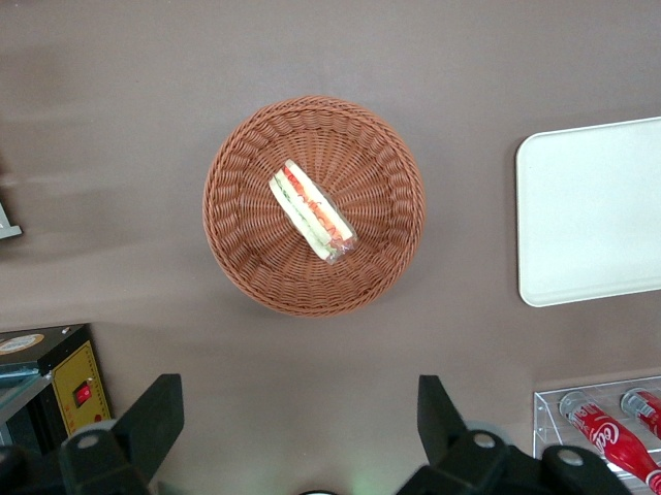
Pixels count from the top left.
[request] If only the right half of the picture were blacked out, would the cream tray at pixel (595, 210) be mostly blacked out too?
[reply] yes
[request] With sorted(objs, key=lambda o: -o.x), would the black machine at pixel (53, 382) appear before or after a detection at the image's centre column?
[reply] after
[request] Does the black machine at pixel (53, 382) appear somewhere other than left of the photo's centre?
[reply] no
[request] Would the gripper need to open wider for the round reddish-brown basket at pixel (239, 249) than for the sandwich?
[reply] yes
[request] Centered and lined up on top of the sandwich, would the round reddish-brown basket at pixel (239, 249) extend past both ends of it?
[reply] yes
